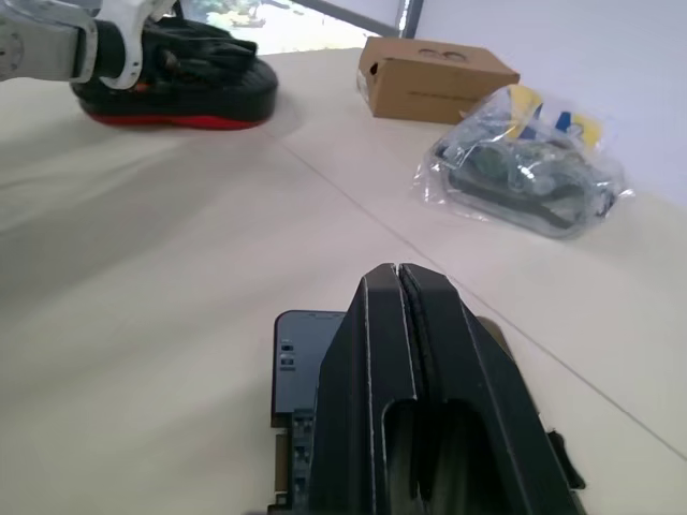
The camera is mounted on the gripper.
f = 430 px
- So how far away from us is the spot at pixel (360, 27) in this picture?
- 40.4 inches
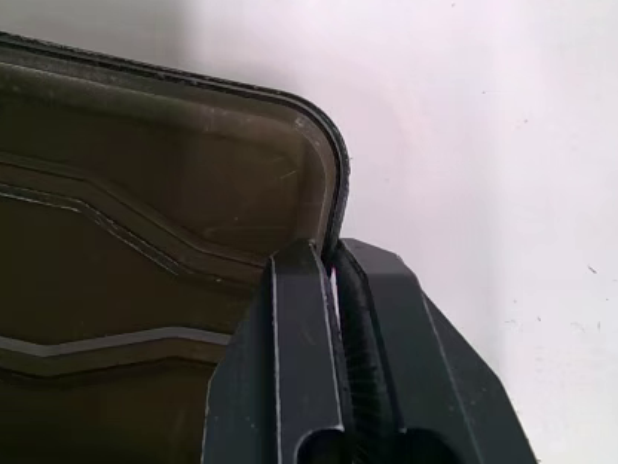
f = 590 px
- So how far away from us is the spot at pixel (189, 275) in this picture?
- 4.1 inches
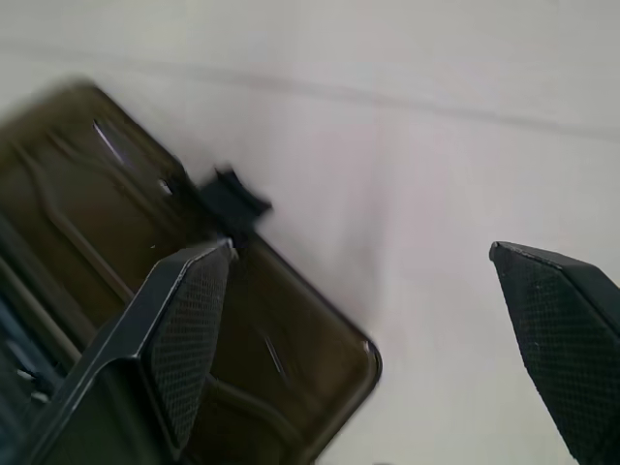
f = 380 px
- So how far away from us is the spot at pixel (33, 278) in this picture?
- 6.2 inches
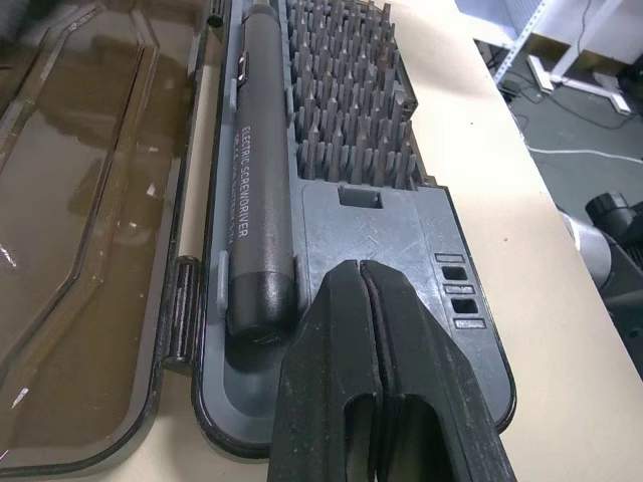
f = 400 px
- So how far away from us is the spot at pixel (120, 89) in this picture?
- 5.6 inches
